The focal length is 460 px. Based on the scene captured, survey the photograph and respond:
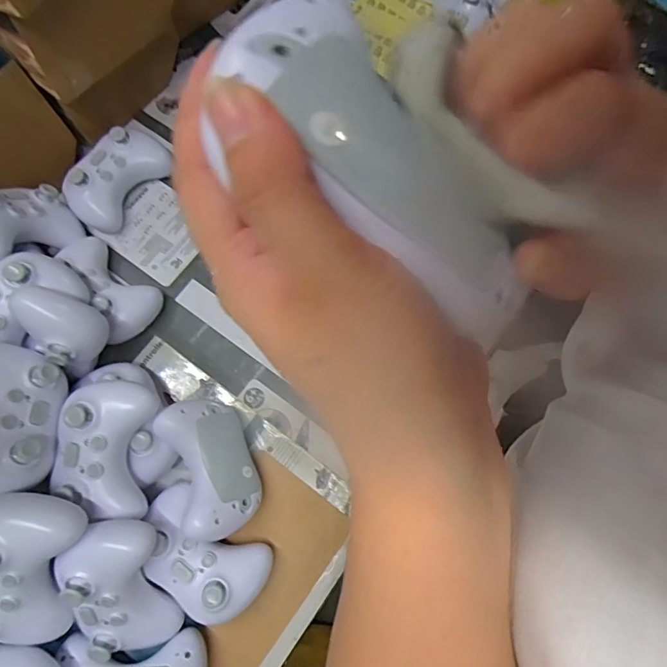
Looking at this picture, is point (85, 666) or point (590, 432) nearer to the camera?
point (590, 432)

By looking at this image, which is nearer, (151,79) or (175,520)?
(175,520)

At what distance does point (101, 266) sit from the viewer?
0.452 m

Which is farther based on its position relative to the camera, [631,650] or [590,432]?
[590,432]

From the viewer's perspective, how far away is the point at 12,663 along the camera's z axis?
320 millimetres

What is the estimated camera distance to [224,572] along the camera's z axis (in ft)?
1.186

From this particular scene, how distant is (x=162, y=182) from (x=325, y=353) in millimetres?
463

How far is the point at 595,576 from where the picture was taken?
12.7 centimetres

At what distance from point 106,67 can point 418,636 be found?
1.625 feet

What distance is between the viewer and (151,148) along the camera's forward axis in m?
0.487

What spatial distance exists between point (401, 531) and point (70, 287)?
0.380 metres

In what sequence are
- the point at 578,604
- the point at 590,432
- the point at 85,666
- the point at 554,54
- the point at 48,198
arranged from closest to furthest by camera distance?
the point at 554,54, the point at 578,604, the point at 590,432, the point at 85,666, the point at 48,198

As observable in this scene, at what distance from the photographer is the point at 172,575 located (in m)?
0.356

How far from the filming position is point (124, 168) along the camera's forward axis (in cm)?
47.2

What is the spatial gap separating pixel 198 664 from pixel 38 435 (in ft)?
0.690

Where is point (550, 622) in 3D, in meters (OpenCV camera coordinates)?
(0.063, 0.084, 0.134)

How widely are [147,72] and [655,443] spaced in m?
0.596

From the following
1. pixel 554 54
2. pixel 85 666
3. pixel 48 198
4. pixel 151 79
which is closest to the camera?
pixel 554 54

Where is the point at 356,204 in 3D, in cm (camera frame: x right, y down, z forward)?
(0.6, -3.2, 11.3)

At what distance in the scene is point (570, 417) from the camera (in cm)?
18.2

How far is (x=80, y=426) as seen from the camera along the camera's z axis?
34.6 centimetres

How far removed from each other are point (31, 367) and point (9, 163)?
0.247m

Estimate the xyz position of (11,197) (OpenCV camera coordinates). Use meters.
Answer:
(-0.296, -0.125, 0.423)
